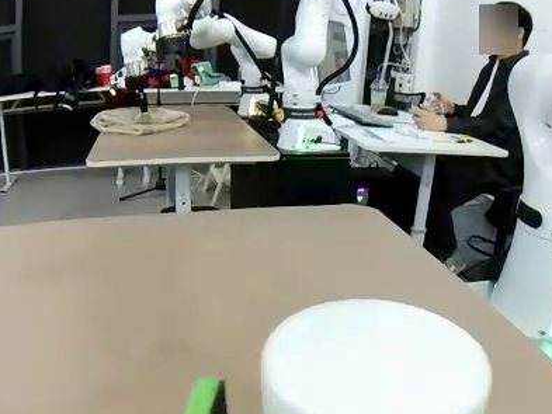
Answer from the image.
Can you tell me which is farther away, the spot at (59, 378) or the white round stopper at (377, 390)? the spot at (59, 378)
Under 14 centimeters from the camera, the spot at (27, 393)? no
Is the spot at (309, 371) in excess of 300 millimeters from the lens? no
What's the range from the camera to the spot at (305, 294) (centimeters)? 48.8 centimeters
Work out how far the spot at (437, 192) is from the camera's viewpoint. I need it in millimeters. 2332 millimeters
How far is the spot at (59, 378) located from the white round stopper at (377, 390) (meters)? 0.320 meters
